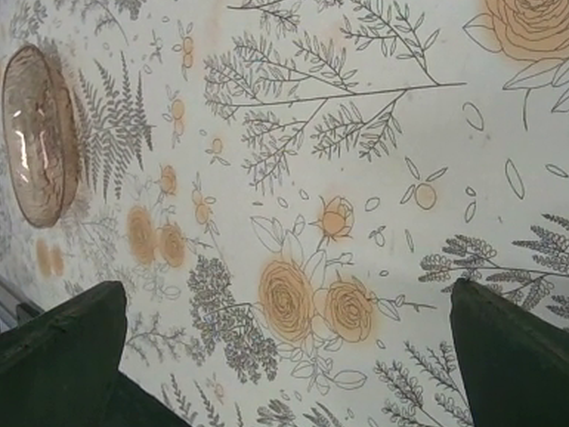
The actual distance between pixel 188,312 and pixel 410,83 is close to 20.6 centimeters.
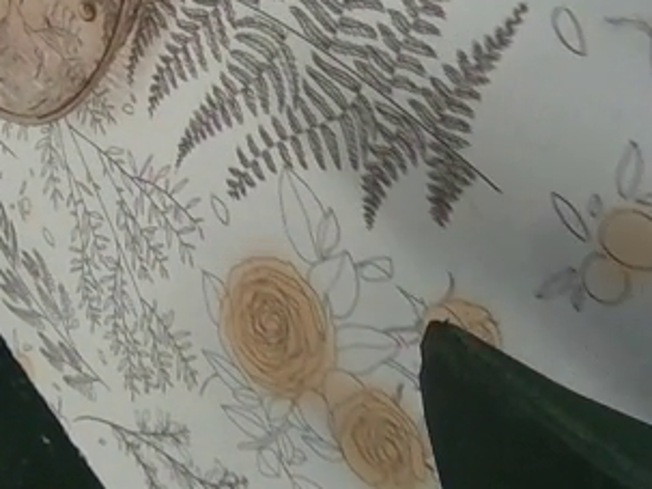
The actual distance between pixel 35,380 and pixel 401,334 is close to 17.4 centimeters.
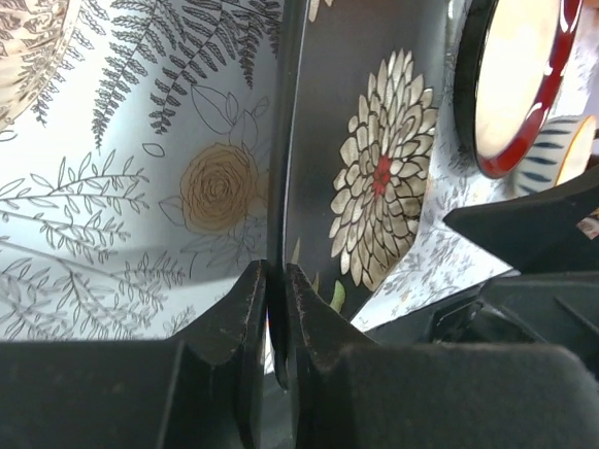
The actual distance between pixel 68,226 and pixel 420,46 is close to 19.4 centimeters.
